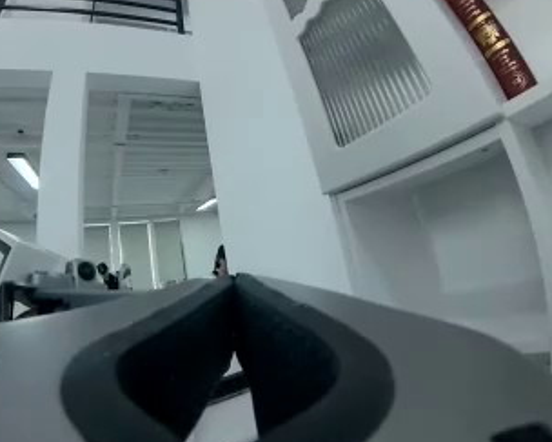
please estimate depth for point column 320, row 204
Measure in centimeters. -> 86.8 cm
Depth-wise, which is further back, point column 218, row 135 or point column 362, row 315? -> point column 218, row 135
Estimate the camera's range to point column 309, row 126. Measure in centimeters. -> 47.2 cm
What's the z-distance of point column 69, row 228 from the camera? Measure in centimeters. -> 112.5 cm
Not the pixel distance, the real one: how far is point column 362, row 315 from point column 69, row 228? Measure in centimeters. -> 144.4 cm
